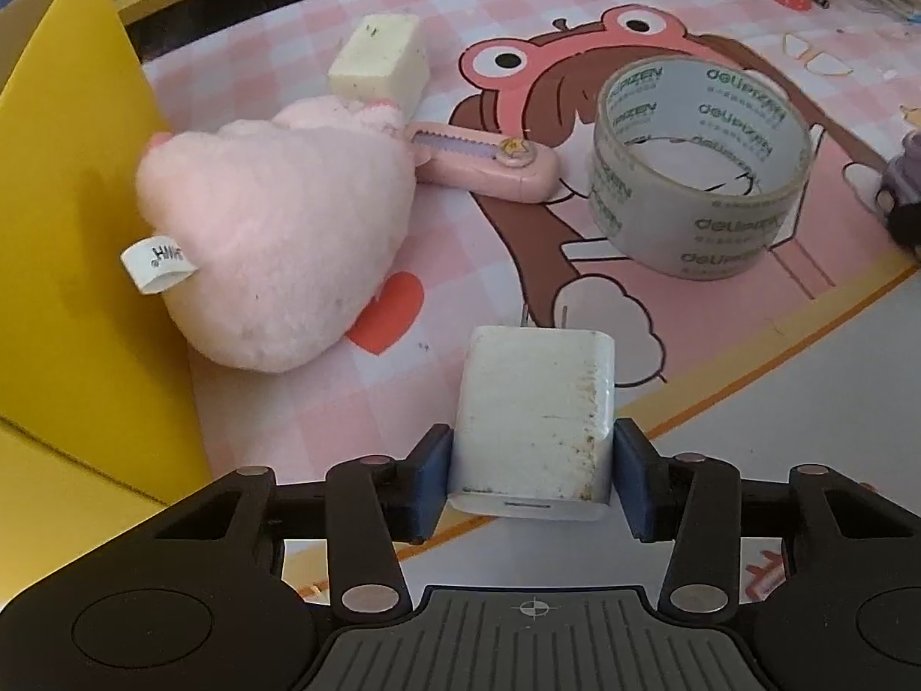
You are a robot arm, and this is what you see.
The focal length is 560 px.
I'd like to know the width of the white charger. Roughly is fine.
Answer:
4 cm.
